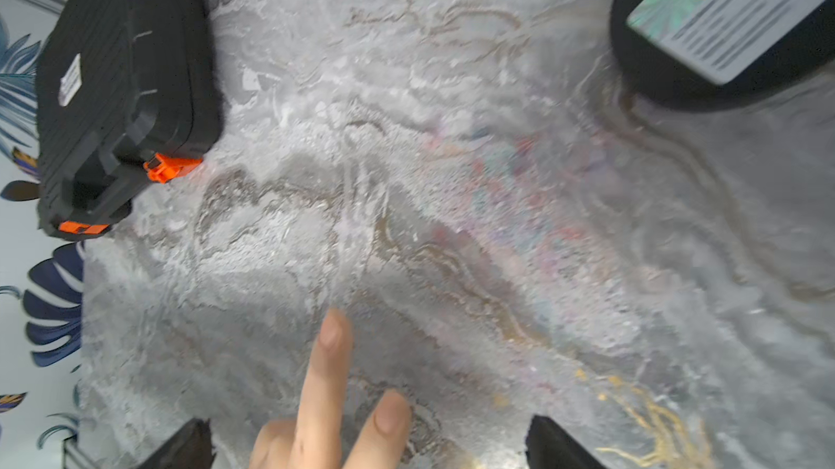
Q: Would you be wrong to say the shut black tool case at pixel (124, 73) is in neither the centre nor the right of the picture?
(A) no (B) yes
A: (A)
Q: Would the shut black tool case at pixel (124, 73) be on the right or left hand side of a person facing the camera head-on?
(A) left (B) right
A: (B)
